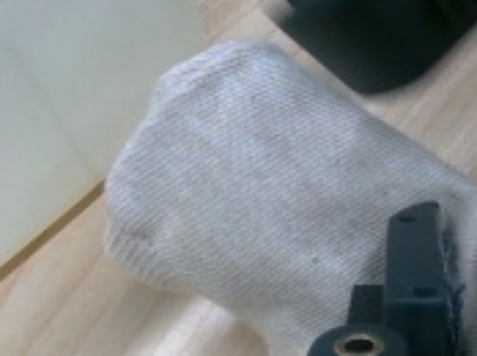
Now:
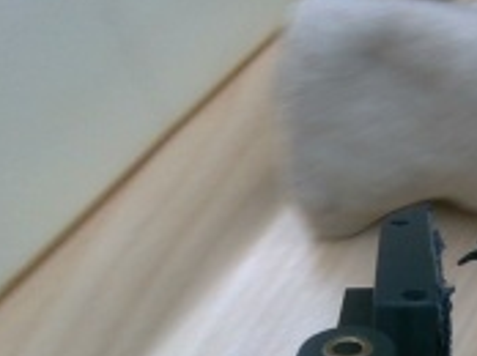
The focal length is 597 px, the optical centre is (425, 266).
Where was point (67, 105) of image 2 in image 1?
out of view
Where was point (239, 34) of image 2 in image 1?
[5, 225]
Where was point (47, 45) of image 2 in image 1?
out of view
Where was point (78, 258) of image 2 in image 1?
out of view
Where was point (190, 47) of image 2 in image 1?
out of view
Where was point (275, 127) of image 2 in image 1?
[43, 352]
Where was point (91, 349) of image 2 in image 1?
out of view
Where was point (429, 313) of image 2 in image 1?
on the gripper
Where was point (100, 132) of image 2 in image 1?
out of view
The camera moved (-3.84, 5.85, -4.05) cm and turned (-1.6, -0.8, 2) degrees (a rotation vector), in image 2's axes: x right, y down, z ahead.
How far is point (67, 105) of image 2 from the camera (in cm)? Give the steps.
In image 1: out of view, so can't triangulate
Depth by eye ≈ 13.5 cm
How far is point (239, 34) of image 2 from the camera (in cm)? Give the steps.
In image 1: (5, 225)
Lens distortion: small
Without the rotation = (5, 225) rotated by (1.6, 0.8, -2) degrees = (15, 223)
Parallax in x = 15 − 239 = -224 px
Pixels from centre = 15 − 425 = -410 px
Depth = (focal length × move right − pixels from centre × move ahead) ÷ parallax = (597 × (-3.84) − (-410) × (-4.05)) ÷ (-224) = (-2292.48 − 1660.5) ÷ (-224) = -3952.98 ÷ (-224) = 17.6 cm
